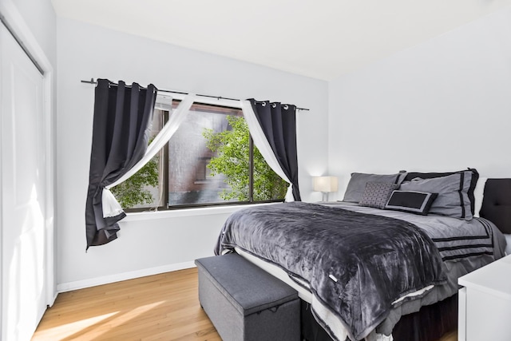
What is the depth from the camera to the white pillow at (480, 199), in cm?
254.1
